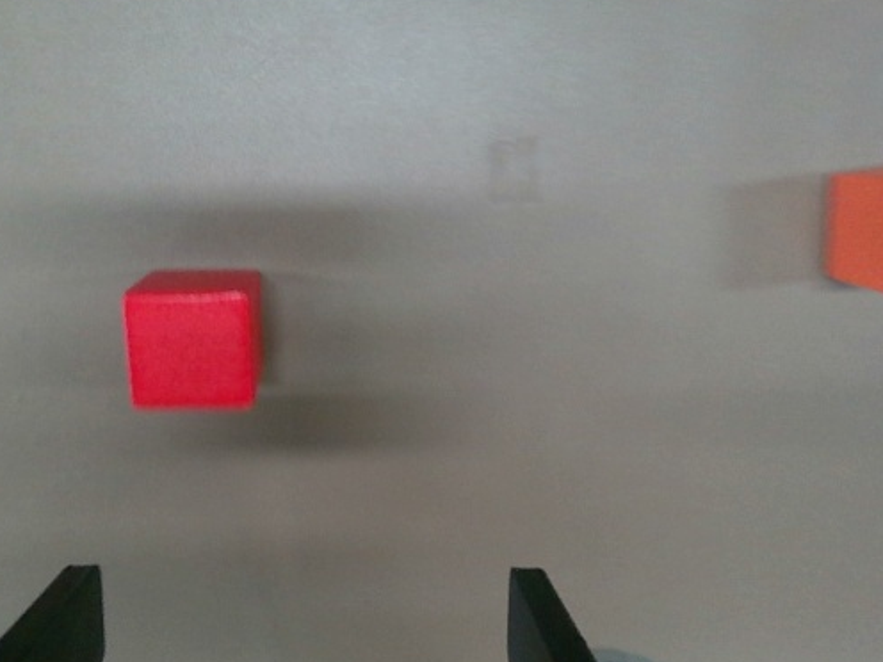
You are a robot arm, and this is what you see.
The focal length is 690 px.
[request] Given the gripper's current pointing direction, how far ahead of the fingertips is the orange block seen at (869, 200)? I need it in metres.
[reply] About 0.137 metres, forward only.
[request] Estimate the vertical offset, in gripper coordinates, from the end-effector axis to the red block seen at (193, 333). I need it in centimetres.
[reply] Move 5.0 centimetres up.
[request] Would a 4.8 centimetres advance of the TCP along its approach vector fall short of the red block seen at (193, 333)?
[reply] yes
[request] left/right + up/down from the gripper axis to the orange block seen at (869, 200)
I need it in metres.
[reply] Go 0.231 metres right and 0.103 metres up.
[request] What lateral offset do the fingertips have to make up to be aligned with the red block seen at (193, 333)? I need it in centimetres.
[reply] I'd say 4.9 centimetres left.
